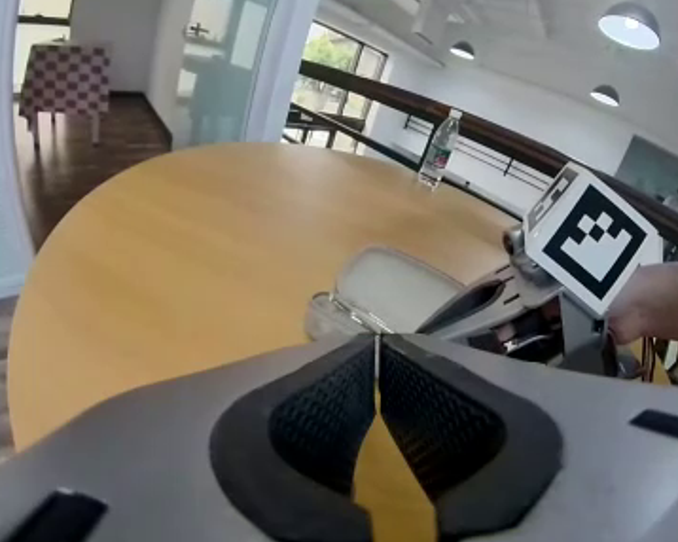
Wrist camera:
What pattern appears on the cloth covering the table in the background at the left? A checkered pattern
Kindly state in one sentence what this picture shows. The picture shows a close view from a gripper over a wooden table, with an open case, a clear bottle and another gripper device nearby.
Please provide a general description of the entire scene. A gripper with dark, textured fingertips is in the foreground, facing a rounded wooden table that holds an open, pale case and a clear bottle. On the right, a hand is beside a second gripper device bearing a black-and-white square marker. The background shows a bright interior with a railing, hanging lamps, windows and a cloth-covered table.
How far back from the lens is point (250, 184)? Answer in a sentence. Judging by eye, point (250, 184) is 47 centimeters from the camera.
Of the two, the case at (400, 277) and point (601, 107), which is closest to the camera? Answer in a sentence. When the case at (400, 277) and point (601, 107) are compared by distance to the camera, the closer is the case at (400, 277).
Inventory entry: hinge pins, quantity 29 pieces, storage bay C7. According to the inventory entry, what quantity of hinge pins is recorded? 29 pieces
